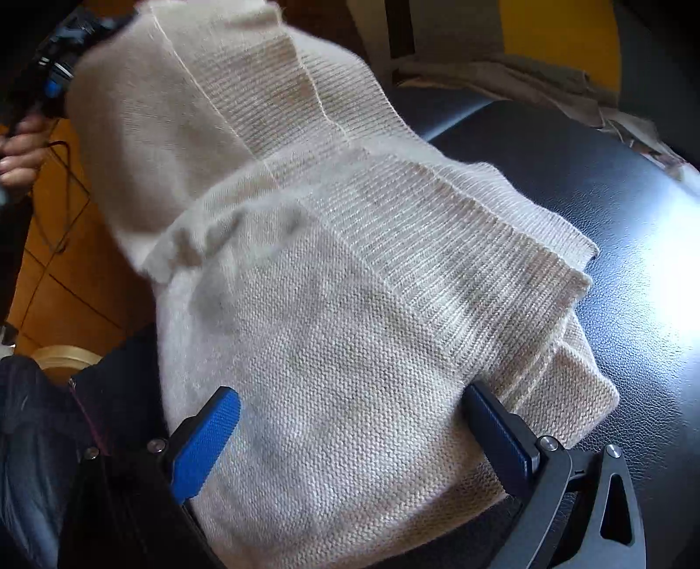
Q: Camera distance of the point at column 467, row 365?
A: 98 millimetres
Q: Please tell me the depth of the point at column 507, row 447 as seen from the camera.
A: 64 millimetres
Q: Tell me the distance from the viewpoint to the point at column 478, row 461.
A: 79 millimetres
